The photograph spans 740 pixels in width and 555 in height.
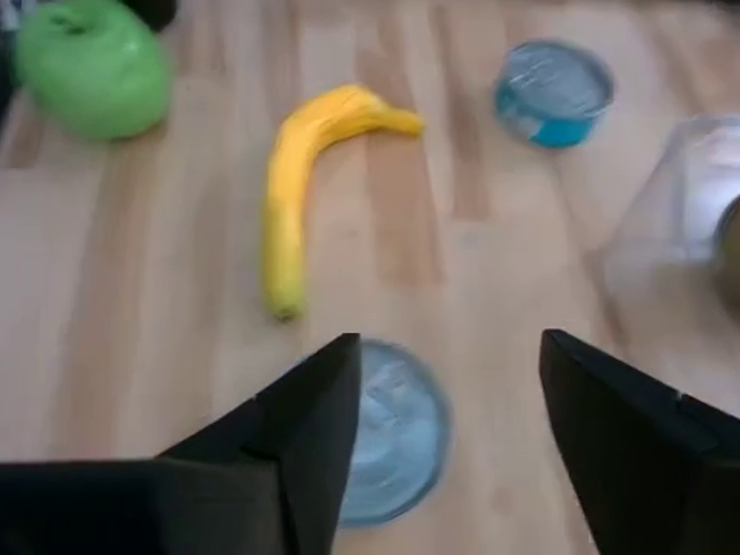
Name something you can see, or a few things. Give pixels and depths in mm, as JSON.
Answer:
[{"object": "tin can", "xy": [378, 432], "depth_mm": 237}]

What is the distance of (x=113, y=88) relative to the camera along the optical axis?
295 mm

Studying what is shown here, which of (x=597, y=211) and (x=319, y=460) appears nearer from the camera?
(x=319, y=460)

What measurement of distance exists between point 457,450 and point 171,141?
0.268 metres

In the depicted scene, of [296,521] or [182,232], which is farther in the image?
[182,232]

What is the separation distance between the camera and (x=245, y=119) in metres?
0.360

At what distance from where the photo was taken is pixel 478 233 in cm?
33.0

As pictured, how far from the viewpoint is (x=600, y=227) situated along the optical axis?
341 millimetres

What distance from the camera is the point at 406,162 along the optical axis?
35.4 cm

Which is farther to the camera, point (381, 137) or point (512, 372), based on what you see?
point (381, 137)

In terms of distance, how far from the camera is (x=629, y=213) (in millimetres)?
349

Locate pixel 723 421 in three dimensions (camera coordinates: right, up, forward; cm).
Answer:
(4.7, -1.9, 6.2)

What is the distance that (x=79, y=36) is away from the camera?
0.942ft

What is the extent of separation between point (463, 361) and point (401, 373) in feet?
0.175

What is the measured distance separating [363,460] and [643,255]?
0.239 metres

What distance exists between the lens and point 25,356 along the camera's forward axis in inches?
10.63

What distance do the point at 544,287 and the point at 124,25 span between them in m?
0.296

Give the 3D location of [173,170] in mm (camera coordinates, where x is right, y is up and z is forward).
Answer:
(-126, 69, 334)
